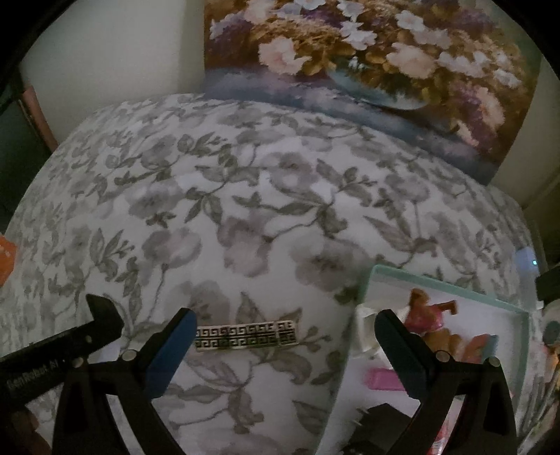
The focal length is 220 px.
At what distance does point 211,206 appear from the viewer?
213 millimetres

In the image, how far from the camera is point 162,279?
0.582ft

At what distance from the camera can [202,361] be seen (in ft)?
0.490

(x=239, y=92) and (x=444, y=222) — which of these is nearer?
(x=444, y=222)

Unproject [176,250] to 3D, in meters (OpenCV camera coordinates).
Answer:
(-0.104, 0.004, 0.191)

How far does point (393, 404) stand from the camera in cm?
13.1

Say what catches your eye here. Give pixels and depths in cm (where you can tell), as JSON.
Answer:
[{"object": "silver bracelet", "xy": [246, 336]}, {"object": "floral painting", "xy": [350, 69], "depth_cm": 23.2}, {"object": "mint-green open box", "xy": [483, 314]}, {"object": "bedspread", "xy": [244, 210], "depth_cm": 21.1}]

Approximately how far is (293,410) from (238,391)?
46 mm

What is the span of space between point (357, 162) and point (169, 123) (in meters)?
0.317

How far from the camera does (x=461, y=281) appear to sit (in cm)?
18.7

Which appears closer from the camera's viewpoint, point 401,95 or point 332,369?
point 332,369

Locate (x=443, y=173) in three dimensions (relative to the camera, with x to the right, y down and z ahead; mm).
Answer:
(263, -120, 267)

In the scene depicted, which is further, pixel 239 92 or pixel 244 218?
pixel 239 92

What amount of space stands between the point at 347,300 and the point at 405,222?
0.386ft

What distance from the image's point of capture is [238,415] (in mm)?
130

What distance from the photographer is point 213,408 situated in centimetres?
13.1

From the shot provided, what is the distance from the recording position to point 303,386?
0.474 feet

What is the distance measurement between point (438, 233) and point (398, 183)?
3.22 inches
